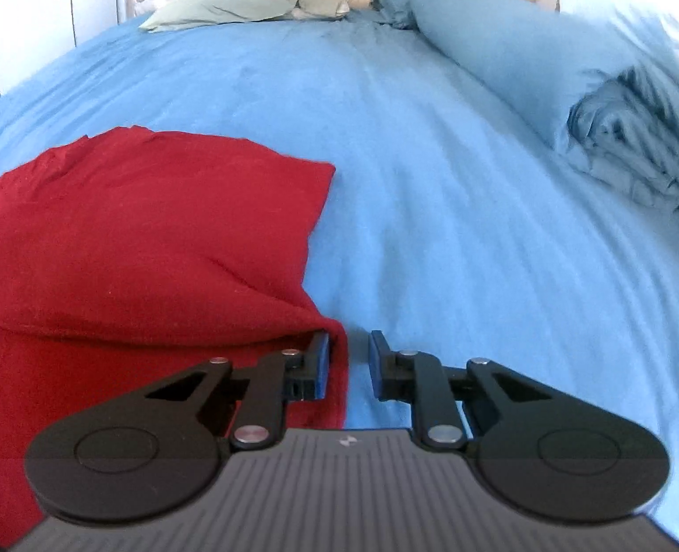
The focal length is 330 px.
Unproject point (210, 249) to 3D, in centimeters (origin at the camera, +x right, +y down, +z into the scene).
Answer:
(-6.5, -1.3, 15.6)

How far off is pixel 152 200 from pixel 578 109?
1.400 feet

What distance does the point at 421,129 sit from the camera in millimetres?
323

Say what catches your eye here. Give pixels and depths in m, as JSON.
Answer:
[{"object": "bed sheet", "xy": [475, 209], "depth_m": 0.235}, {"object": "red garment", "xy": [144, 236], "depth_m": 0.157}, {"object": "rolled blue blanket", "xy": [541, 67], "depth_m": 0.298}]

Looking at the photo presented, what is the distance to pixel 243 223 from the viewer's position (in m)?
0.170

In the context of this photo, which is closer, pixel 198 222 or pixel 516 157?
pixel 198 222

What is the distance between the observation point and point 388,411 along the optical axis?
5.00 inches

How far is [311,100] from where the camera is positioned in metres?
0.348

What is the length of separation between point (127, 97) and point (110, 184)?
25.7cm

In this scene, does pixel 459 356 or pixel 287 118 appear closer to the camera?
pixel 459 356

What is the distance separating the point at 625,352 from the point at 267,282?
0.793 feet

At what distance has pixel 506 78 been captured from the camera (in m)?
0.364

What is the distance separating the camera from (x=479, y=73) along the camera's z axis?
42.3cm

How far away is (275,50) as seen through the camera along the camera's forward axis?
0.516 metres

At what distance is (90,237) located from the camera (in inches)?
6.16

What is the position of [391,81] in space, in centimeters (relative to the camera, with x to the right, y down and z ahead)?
(7.7, -29.6, 43.5)

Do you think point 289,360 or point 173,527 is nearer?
point 173,527

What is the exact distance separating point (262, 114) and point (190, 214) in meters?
0.193
